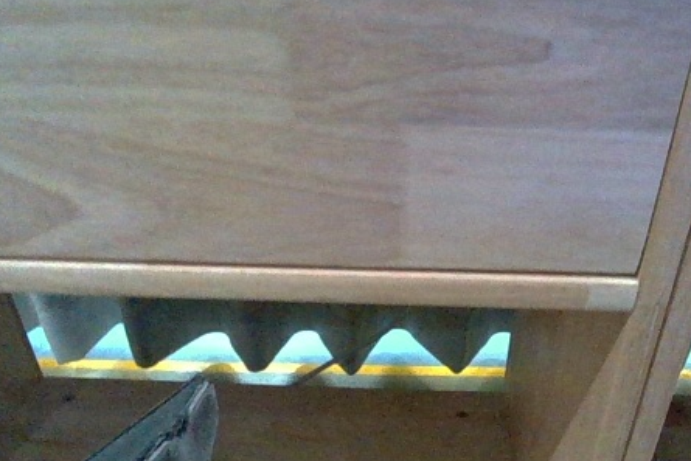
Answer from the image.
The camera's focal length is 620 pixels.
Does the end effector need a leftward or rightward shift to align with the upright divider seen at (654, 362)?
Right.
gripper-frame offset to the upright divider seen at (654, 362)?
Right: 13.0 cm, then down: 14.3 cm, then forward: 19.4 cm.
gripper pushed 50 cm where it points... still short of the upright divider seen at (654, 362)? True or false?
False.
